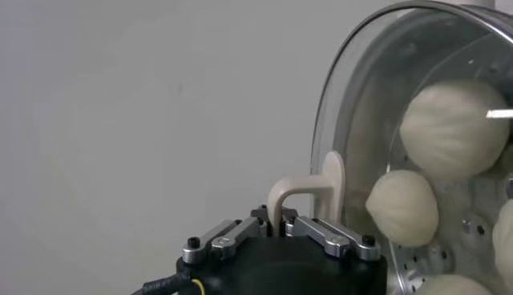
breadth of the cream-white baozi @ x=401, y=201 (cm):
6.0
